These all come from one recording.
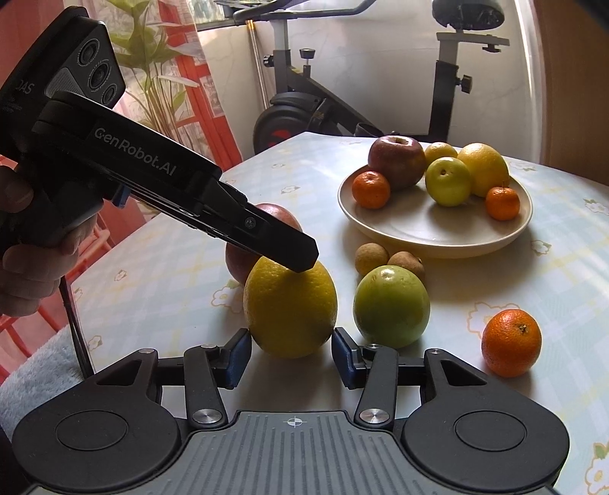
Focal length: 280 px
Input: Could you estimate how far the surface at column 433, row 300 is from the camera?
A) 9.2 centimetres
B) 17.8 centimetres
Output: B
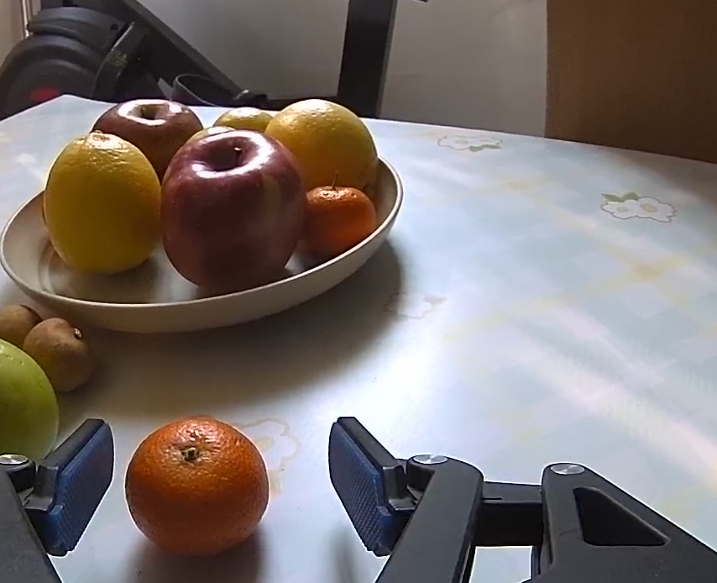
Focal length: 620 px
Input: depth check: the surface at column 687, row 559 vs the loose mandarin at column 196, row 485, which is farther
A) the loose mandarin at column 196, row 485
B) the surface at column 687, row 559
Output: A
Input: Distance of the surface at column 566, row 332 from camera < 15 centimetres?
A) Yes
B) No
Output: B
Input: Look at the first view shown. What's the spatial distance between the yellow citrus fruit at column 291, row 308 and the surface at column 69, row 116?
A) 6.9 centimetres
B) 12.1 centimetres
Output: B
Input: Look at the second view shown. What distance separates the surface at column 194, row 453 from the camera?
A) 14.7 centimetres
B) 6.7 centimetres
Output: A
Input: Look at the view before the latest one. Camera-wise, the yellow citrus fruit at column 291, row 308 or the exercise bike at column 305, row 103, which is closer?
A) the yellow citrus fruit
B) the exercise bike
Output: A
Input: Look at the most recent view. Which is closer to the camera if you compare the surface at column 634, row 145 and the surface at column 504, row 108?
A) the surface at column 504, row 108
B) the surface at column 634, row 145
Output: B
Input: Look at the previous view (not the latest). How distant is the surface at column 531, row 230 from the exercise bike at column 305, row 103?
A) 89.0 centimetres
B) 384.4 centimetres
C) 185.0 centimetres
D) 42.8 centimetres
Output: A
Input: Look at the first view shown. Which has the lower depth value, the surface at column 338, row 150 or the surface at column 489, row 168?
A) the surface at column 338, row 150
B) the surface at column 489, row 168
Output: B
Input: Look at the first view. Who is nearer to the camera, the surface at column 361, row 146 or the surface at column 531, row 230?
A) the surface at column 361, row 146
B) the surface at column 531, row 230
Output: B
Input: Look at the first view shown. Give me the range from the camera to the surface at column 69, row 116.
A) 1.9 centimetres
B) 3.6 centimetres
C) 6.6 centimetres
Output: C
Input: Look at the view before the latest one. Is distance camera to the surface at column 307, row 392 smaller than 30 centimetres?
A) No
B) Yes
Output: B
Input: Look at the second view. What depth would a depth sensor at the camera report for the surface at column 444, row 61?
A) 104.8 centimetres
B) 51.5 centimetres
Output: A
